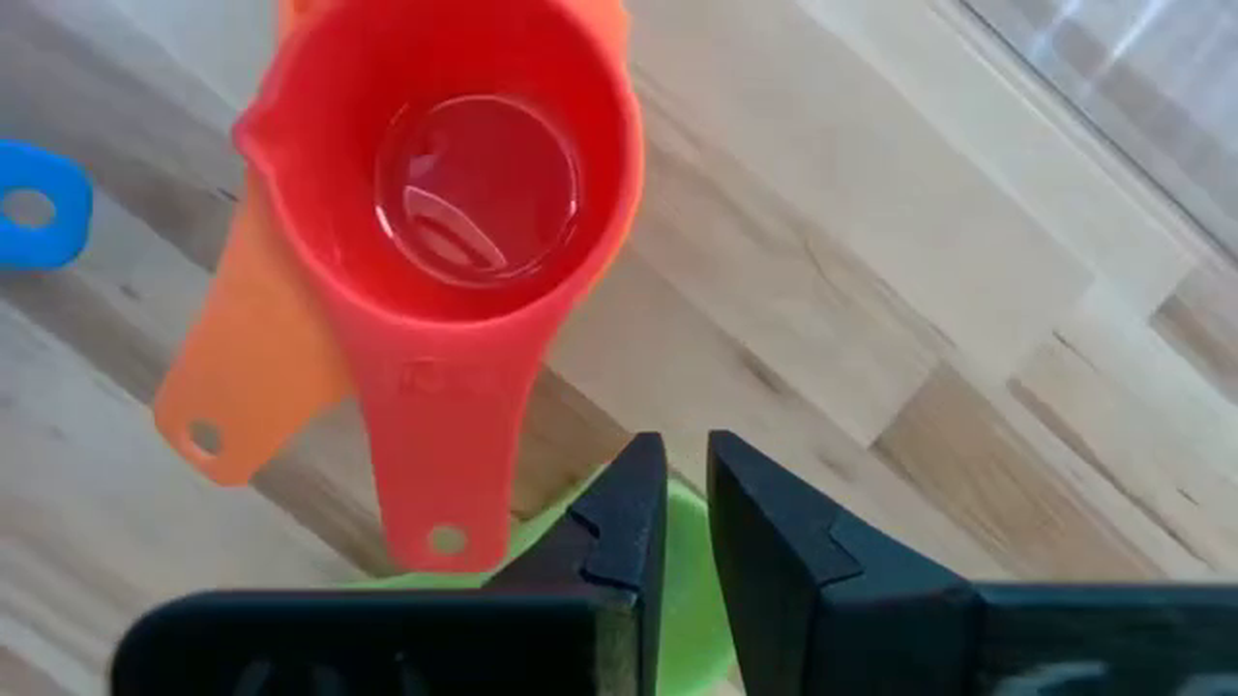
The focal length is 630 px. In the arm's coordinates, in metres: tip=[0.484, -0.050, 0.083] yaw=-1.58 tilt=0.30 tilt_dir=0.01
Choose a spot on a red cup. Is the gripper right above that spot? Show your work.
Red cup: at (465, 174)
Going straight down, the gripper lands at: (665, 392)
Offset right in the image ≈ -0.059 m
Offset up in the image ≈ 0.064 m
Image right, in the arm's axes = (cos(yaw), sin(yaw)) = (cos(-1.58), sin(-1.58)) = (-0.009, -1.000)
Image up, in the arm's axes = (-sin(yaw), cos(yaw)) = (1.000, -0.009)
Move = offset right × image right + offset up × image up = -0.059 × (-0.009, -1.000) + 0.064 × (1.000, -0.009) = (0.065, 0.058) m
Target = tip + move = (0.484, -0.050) + (0.065, 0.058) = (0.549, 0.008) m
Length of the move = √(0.065² + 0.058²) = 0.087 m
Lined up (within 0.02 m)? 0.087 ≥ 0.02, so no
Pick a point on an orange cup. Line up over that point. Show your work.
Orange cup: at (242, 389)
Going straight down, the gripper lands at: (665, 392)
Offset right in the image ≈ -0.101 m
Offset up in the image ≈ 0.007 m
Image right, in the arm's axes = (cos(yaw), sin(yaw)) = (cos(-1.58), sin(-1.58)) = (-0.009, -1.000)
Image up, in the arm's axes = (-sin(yaw), cos(yaw)) = (1.000, -0.009)
Move = offset right × image right + offset up × image up = -0.101 × (-0.009, -1.000) + 0.007 × (1.000, -0.009) = (0.008, 0.101) m
Target = tip + move = (0.484, -0.050) + (0.008, 0.101) = (0.492, 0.051) m
Length of the move = √(0.008² + 0.101²) = 0.101 m
Lined up before the move (within 0.02 m)? 0.101 ≥ 0.02, so no
